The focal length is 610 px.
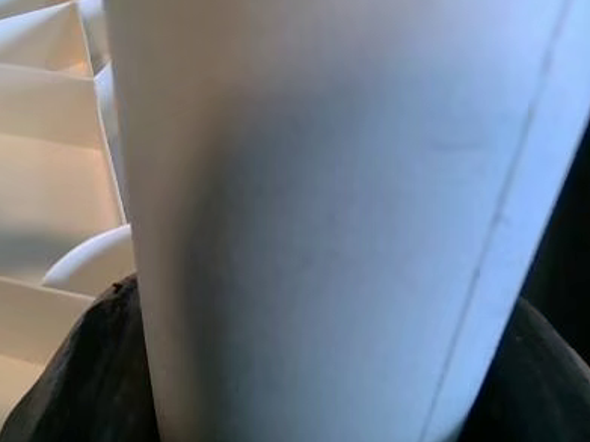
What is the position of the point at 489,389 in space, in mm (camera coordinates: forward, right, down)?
(66, 20, 18)

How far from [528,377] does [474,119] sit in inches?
1.18

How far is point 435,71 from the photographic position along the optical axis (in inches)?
1.86

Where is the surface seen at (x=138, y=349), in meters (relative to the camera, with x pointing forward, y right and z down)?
(0.066, -0.017, 0.014)

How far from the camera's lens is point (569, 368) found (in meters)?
0.065

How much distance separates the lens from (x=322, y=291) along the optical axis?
51 millimetres

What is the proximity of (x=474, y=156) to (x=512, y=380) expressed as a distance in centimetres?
2.7

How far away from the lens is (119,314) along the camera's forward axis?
69mm

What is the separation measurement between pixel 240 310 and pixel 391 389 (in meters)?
0.016

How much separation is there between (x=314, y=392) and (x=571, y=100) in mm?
33

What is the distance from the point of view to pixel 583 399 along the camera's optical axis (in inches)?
2.48

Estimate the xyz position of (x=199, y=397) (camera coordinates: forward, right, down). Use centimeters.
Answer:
(5.7, -0.9, 1.7)

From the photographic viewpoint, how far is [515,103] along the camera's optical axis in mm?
49

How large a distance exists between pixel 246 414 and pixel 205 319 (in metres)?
0.010

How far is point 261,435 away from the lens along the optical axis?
0.057m

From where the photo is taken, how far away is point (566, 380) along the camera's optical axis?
0.210 feet

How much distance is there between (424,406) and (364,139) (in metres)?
0.027

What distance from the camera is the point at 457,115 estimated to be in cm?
4.8
